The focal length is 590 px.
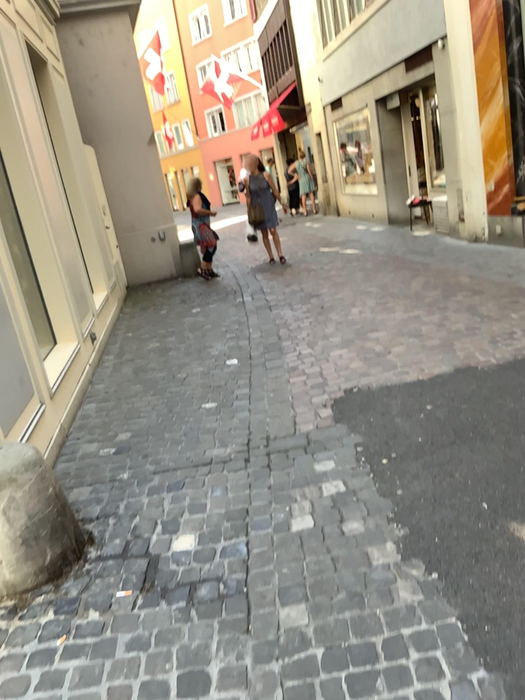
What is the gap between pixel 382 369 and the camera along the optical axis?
12.4 feet

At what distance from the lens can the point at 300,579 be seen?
6.63 ft

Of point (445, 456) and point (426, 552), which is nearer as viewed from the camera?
point (426, 552)

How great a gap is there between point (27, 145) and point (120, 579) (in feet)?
11.8

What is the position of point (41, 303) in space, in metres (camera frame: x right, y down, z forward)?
(-1.54, -0.31, 4.05)

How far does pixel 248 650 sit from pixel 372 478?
999 millimetres

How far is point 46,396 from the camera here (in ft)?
10.6

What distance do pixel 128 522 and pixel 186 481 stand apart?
36 centimetres

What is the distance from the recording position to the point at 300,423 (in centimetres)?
325

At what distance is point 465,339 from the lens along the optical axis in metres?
4.00

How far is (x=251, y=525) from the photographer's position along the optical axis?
2.38 metres

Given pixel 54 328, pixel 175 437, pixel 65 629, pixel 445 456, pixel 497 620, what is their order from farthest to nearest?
pixel 54 328 → pixel 175 437 → pixel 445 456 → pixel 65 629 → pixel 497 620

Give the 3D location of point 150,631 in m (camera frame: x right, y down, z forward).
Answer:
(-0.37, 0.92, 1.90)

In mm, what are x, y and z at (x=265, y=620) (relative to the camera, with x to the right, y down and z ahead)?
(5, 868, 1867)

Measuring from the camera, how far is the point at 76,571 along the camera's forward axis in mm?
2254

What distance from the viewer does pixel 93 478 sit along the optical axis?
2.99 m

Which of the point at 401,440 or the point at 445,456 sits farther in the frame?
the point at 401,440

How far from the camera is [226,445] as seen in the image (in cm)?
313

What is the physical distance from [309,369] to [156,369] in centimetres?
131

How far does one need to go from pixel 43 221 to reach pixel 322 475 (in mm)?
3027

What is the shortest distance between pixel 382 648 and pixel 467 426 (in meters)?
1.37

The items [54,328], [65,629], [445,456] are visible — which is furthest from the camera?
[54,328]
